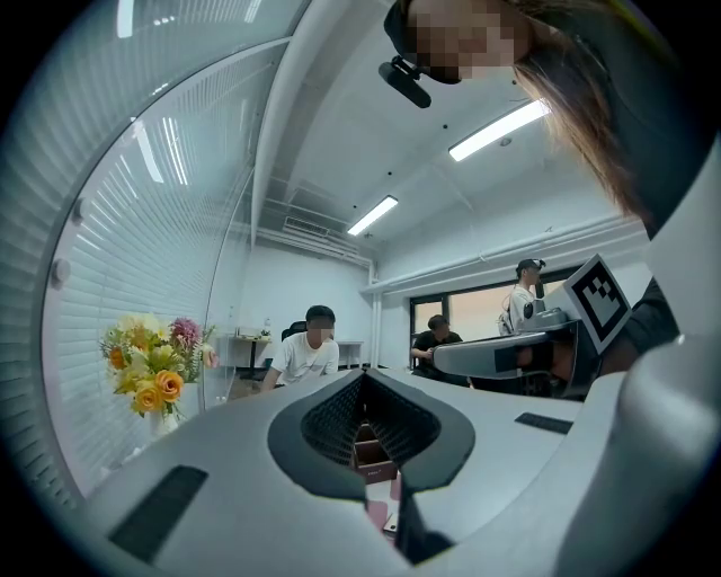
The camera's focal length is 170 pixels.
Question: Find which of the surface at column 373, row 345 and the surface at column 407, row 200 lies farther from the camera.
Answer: the surface at column 373, row 345

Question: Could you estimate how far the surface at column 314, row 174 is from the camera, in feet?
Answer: 8.0 feet

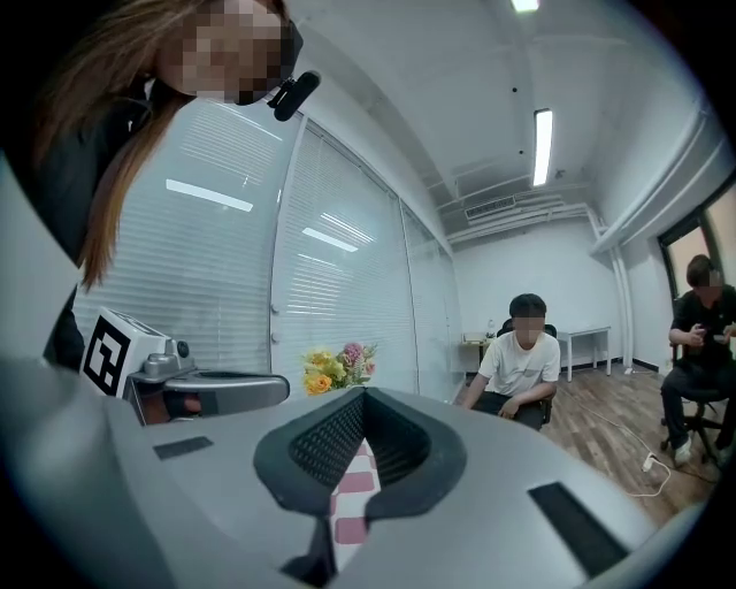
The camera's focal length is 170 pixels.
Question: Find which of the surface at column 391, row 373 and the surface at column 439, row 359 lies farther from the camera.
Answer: the surface at column 439, row 359

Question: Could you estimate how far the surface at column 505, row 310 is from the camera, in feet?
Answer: 8.8 feet

